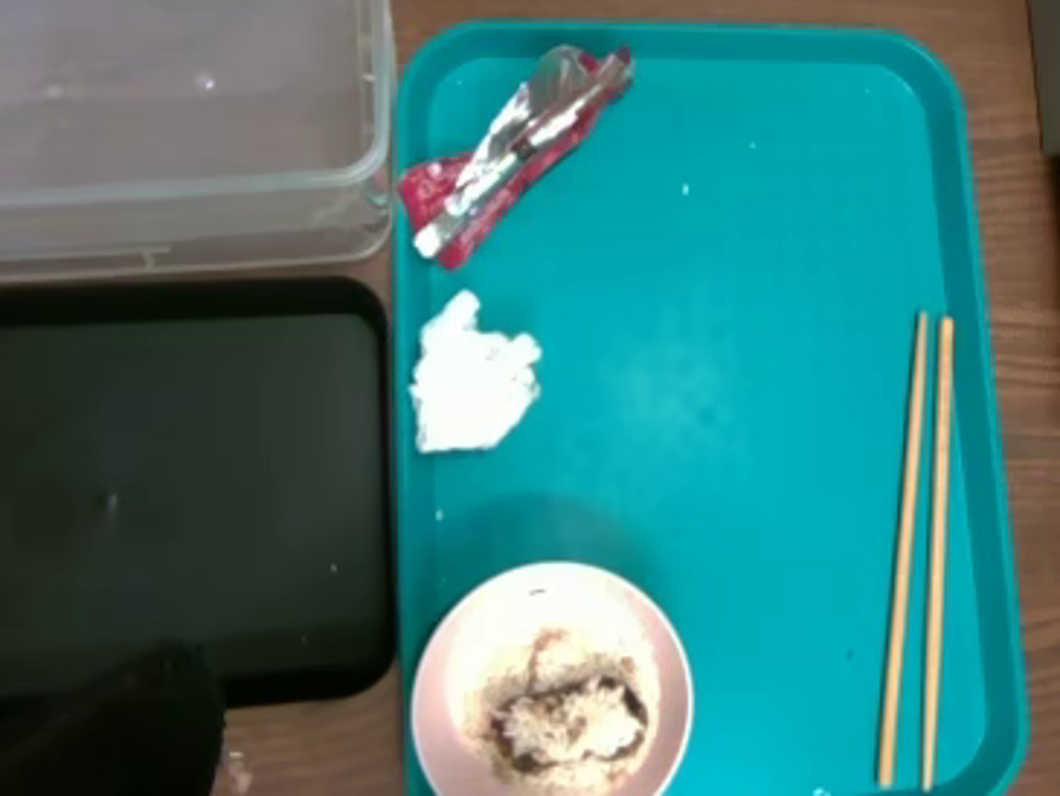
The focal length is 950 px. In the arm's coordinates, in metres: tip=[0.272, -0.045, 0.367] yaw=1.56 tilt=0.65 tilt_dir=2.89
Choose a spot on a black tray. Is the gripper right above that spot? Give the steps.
Black tray: pixel (68, 469)
Spot straight below the gripper: (537, 563)
Gap right in the picture ≈ -0.214 m
Gap up in the picture ≈ 0.041 m
Picture right, in the arm's axes = (cos(yaw), sin(yaw)) = (cos(1.56), sin(1.56)) = (0.011, 1.000)
Picture up, in the arm's axes = (-sin(yaw), cos(yaw)) = (-1.000, 0.011)
Move = gap right · picture right + gap up · picture up = -0.214 · (0.011, 1.000) + 0.041 · (-1.000, 0.011) = (-0.043, -0.214) m
Goal = tip + move = (0.272, -0.045) + (-0.043, -0.214) = (0.229, -0.259) m
Length of the move = √((-0.043)² + (-0.214)²) = 0.218 m
Lined up (within 0.02 m)? 0.218 ≥ 0.02, so no
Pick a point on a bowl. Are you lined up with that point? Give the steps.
Bowl: pixel (544, 597)
Spot straight below the gripper: (537, 563)
Gap right in the picture ≈ 0.004 m
Gap up in the picture ≈ -0.015 m
Picture right, in the arm's axes = (cos(yaw), sin(yaw)) = (cos(1.56), sin(1.56)) = (0.011, 1.000)
Picture up, in the arm's axes = (-sin(yaw), cos(yaw)) = (-1.000, 0.011)
Move = gap right · picture right + gap up · picture up = 0.004 · (0.011, 1.000) + (-0.015) · (-1.000, 0.011) = (0.015, 0.004) m
Goal = tip + move = (0.272, -0.045) + (0.015, 0.004) = (0.287, -0.041) m
Length of the move = √(0.015² + 0.004²) = 0.016 m
Lined up (within 0.02 m)? 0.016 < 0.02, so yes
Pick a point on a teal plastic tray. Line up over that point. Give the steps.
Teal plastic tray: pixel (718, 262)
Spot straight below the gripper: (537, 563)
Gap right in the picture ≈ 0.091 m
Gap up in the picture ≈ 0.153 m
Picture right, in the arm's axes = (cos(yaw), sin(yaw)) = (cos(1.56), sin(1.56)) = (0.011, 1.000)
Picture up, in the arm's axes = (-sin(yaw), cos(yaw)) = (-1.000, 0.011)
Move = gap right · picture right + gap up · picture up = 0.091 · (0.011, 1.000) + 0.153 · (-1.000, 0.011) = (-0.152, 0.093) m
Goal = tip + move = (0.272, -0.045) + (-0.152, 0.093) = (0.120, 0.048) m
Length of the move = √((-0.152)² + 0.093²) = 0.178 m
Lined up before moving (within 0.02 m)? 0.178 ≥ 0.02, so no
